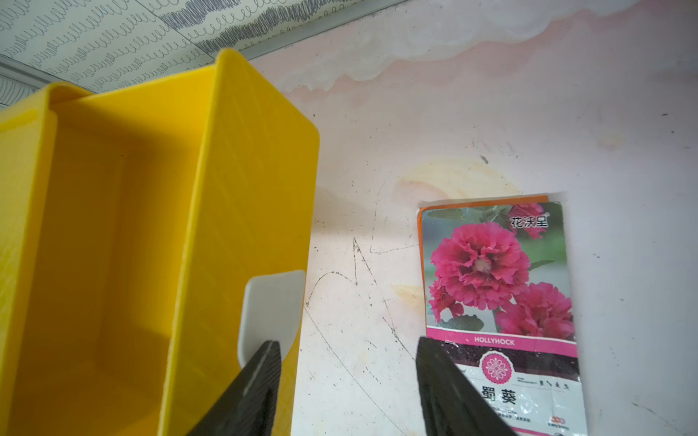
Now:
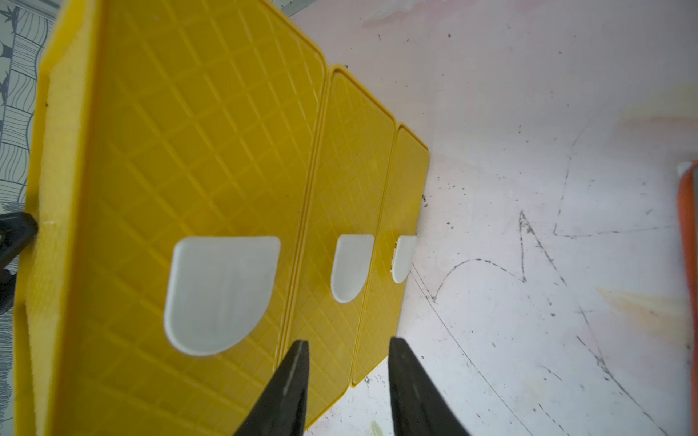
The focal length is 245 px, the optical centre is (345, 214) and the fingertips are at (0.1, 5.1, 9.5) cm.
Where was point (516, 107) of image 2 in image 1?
[350, 168]
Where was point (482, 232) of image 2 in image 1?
[334, 253]
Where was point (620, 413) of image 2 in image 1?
[402, 361]
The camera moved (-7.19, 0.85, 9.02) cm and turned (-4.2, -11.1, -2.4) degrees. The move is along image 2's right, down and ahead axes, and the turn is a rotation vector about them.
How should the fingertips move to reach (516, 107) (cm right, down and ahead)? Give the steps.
Match in image 1: (350, 168)
Lens distortion: small
With the camera's turn undone = (350, 168) rotated by (4.2, 11.1, 2.4) degrees = (401, 149)
Disparity in x = 401 − 516 = -115 px
Pixels from centre = 401 − 345 = 56 px
Depth = (focal length × move right − pixels from centre × move ahead) ÷ disparity = (245 × (-7.19) − 56 × 9.02) ÷ (-115) = (-1761.55 − 505.12) ÷ (-115) = -2266.67 ÷ (-115) = 19.7 cm
Right of the camera ≈ 13.7 cm
Down from the camera ≈ -8.1 cm
Offset = (right, down, depth) − fingertips = (13.7, -8.1, 19.7) − (0.1, 5.1, 9.5) = (13.6, -13.2, 10.2) cm
Between the fingers? no
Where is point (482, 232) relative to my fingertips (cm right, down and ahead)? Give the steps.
Match in image 1: (334, 253)
Lens distortion: small
With the camera's turn undone = (334, 253) rotated by (4.2, 11.1, 2.4) degrees = (380, 236)
Disparity in x = 380 − 482 = -102 px
Pixels from centre = 380 − 345 = 35 px
Depth = (focal length × move right − pixels from centre × move ahead) ÷ disparity = (245 × (-7.19) − 35 × 9.02) ÷ (-102) = (-1761.55 − 315.7) ÷ (-102) = -2077.25 ÷ (-102) = 20.4 cm
Right of the camera = (x − centre x) × depth ÷ focal length = (482 − 345) × 20.4 ÷ 245 = 11.4 cm
Down from the camera = (y − centre y) × depth ÷ focal length = (232 − 214) × 20.4 ÷ 245 = 1.5 cm
Offset = (right, down, depth) − fingertips = (11.4, 1.5, 20.4) − (0.1, 5.1, 9.5) = (11.3, -3.6, 10.9) cm
Between the fingers? no
